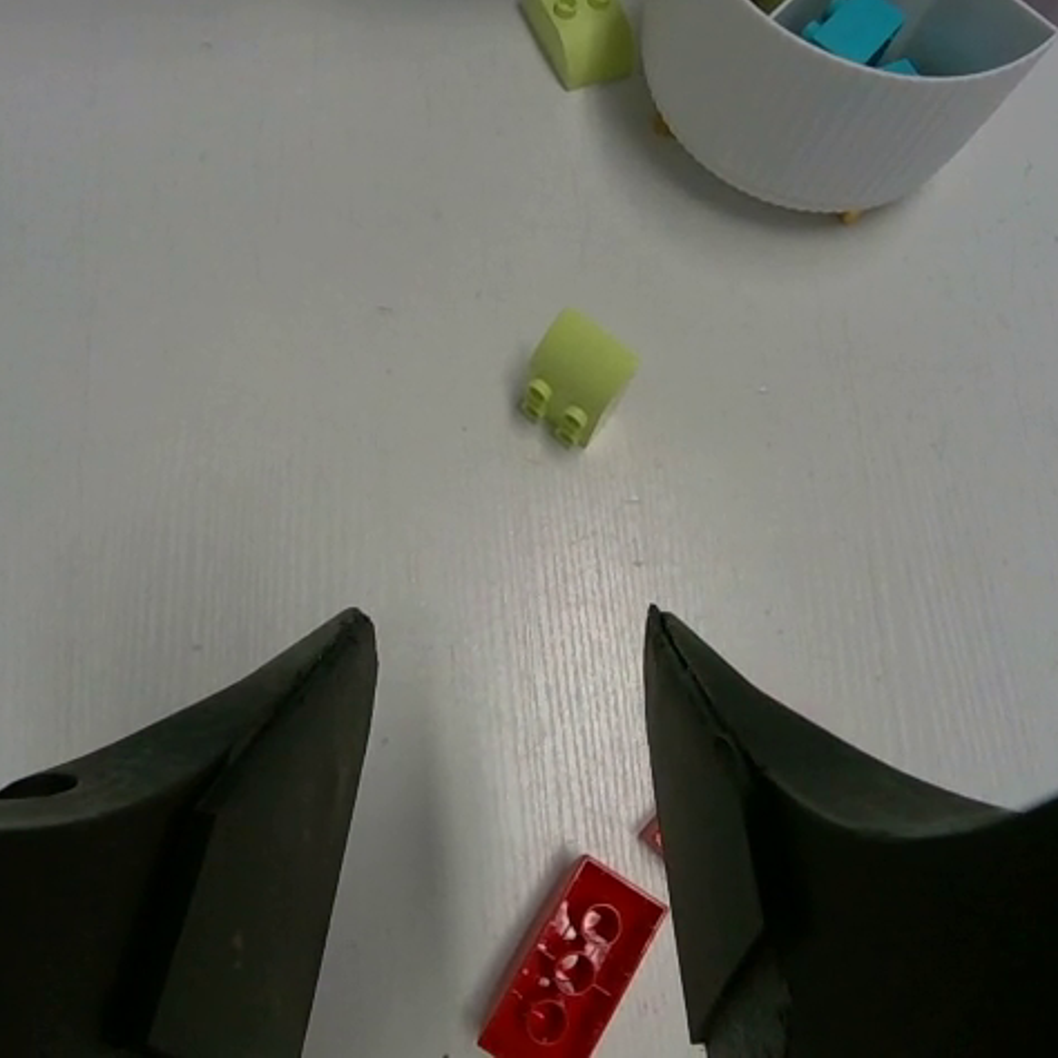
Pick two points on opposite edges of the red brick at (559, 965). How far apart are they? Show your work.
Physical size ≈ 3.3 cm
Opposite edges: (525, 948), (622, 999)
Size in the image = √((622 − 525)² + (999 − 948)²) = 110 px
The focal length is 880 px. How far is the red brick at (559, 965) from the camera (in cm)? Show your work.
Distance = focal length × physical size ÷ size in the image = 880 × 3.3 ÷ 110 = 26.4 cm
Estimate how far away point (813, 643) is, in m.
0.33
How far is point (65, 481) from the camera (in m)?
0.31
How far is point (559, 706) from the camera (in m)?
0.31
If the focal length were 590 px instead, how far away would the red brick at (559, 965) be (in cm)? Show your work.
Distance = focal length × physical size ÷ size in the image = 590 × 3.3 ÷ 110 = 17.7 cm
